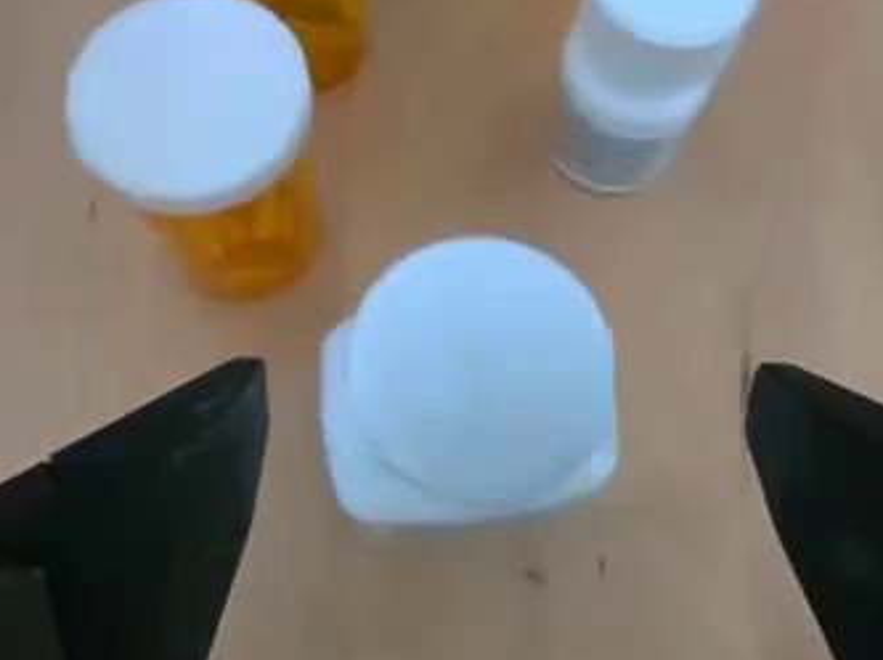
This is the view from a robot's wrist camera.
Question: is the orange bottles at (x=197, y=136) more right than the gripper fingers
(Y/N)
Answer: N.

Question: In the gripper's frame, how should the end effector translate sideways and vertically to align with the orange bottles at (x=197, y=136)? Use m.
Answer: 0.055 to the left / 0.021 up

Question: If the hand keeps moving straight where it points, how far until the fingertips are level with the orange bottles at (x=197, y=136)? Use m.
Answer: 0.068

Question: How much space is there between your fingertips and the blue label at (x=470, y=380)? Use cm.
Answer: 2.5

